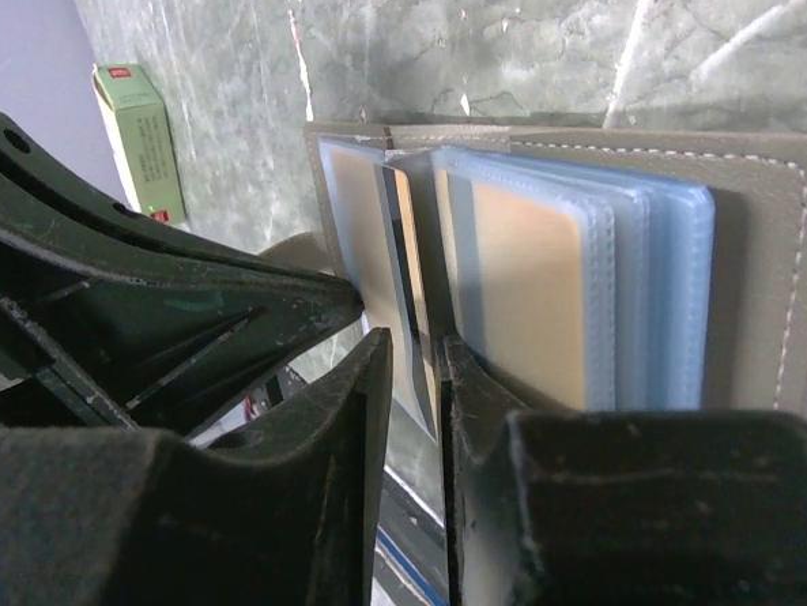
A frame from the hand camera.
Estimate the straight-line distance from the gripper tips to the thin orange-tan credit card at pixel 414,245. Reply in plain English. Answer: Something like 0.028 m.
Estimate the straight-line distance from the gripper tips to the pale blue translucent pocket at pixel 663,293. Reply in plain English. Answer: Something like 0.079 m.
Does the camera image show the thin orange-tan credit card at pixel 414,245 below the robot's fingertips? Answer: No.
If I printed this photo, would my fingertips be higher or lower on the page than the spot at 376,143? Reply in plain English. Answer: In the photo, the fingertips appear lower than the spot at 376,143.
